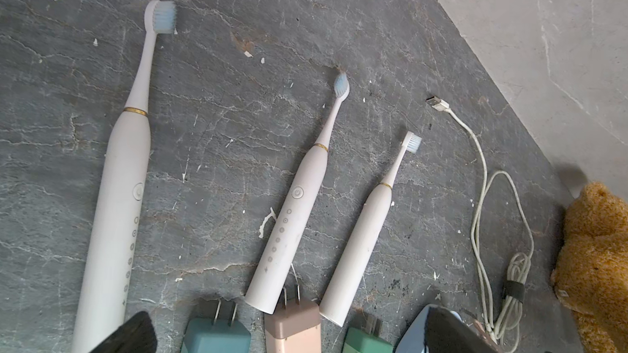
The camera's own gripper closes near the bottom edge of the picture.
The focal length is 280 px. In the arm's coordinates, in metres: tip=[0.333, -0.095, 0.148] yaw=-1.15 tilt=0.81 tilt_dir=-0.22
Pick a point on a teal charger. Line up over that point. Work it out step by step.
Teal charger: at (215, 346)
Going straight down, the gripper lands at: (195, 270)
Error right in the image ≈ 0.010 m
Error up in the image ≈ -0.043 m
Image right, in the arm's axes = (cos(yaw), sin(yaw)) = (cos(-1.15), sin(-1.15)) = (0.408, -0.913)
Image up, in the arm's axes = (-sin(yaw), cos(yaw)) = (0.913, 0.408)
Move = error right * image right + error up * image up = 0.010 * (0.408, -0.913) + (-0.043) * (0.913, 0.408) = (-0.035, -0.027) m
New position = tip + move = (0.333, -0.095) + (-0.035, -0.027) = (0.298, -0.122) m
Length of the move = sqrt((-0.035)^2 + (-0.027)^2) = 0.044 m
Lined up to begin with (within 0.02 m)? 0.044 >= 0.02, so no
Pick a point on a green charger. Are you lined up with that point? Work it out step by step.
Green charger: at (367, 351)
Going straight down, the gripper lands at: (195, 270)
Error right in the image ≈ 0.146 m
Error up in the image ≈ -0.075 m
Image right, in the arm's axes = (cos(yaw), sin(yaw)) = (cos(-1.15), sin(-1.15)) = (0.408, -0.913)
Image up, in the arm's axes = (-sin(yaw), cos(yaw)) = (0.913, 0.408)
Move = error right * image right + error up * image up = 0.146 * (0.408, -0.913) + (-0.075) * (0.913, 0.408) = (-0.009, -0.164) m
New position = tip + move = (0.333, -0.095) + (-0.009, -0.164) = (0.324, -0.259) m
Length of the move = sqrt((-0.009)^2 + (-0.164)^2) = 0.164 m
Lined up (within 0.02 m)? 0.164 >= 0.02, so no
